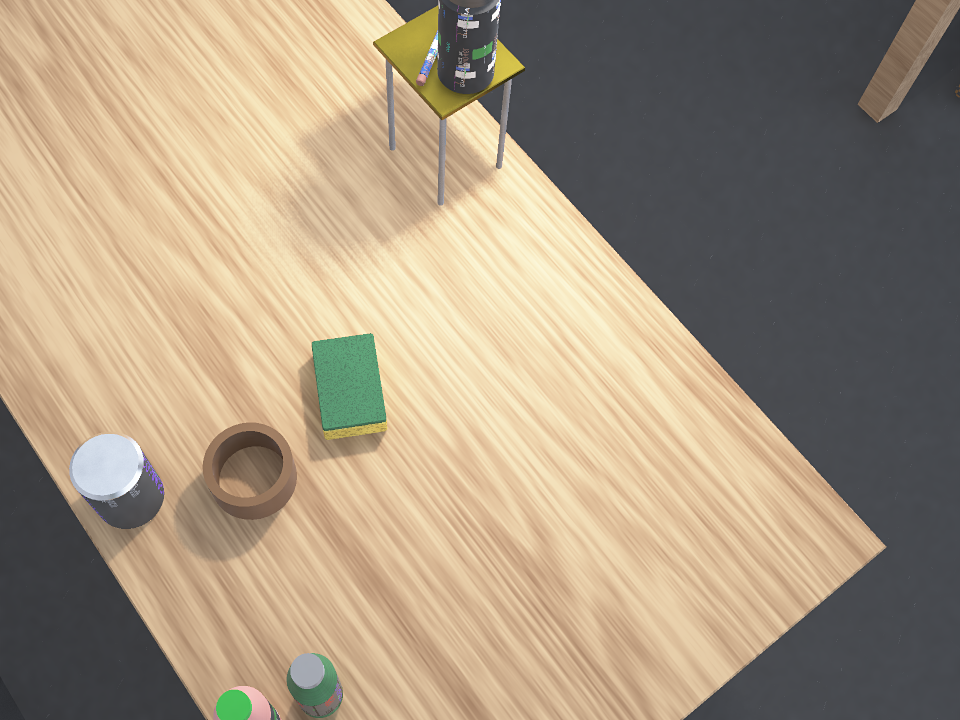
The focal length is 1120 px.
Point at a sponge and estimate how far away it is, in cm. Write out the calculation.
Location: (349, 386)
Opposite edges: (341, 337), (356, 435)
Apparent size = √((356 − 341)² + (435 − 337)²) = 99 px
Actual size ≈ 11.7 cm
Distance = focal length × actual size ÷ apparent size = 1120 × 11.7 ÷ 99 = 132.4 cm
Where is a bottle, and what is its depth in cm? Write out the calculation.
Location: (315, 685)
Opposite edges: (293, 696), (336, 674)
Apparent size = √((336 − 293)² + (696 − 674)²) = 48 px
Actual size ≈ 4.4 cm
Distance = focal length × actual size ÷ apparent size = 1120 × 4.4 ÷ 48 = 102.7 cm
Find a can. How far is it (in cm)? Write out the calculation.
Location: (117, 480)
Opposite edges: (89, 504), (145, 457)
Apparent size = √((145 − 89)² + (504 − 457)²) = 73 px
Actual size ≈ 7.2 cm
Distance = focal length × actual size ÷ apparent size = 1120 × 7.2 ÷ 73 = 110.5 cm
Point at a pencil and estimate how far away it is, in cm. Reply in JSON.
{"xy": [428, 62], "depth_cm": 124.5}
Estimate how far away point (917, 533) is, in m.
2.125
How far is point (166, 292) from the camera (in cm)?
134.2
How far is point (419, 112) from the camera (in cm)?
147.1
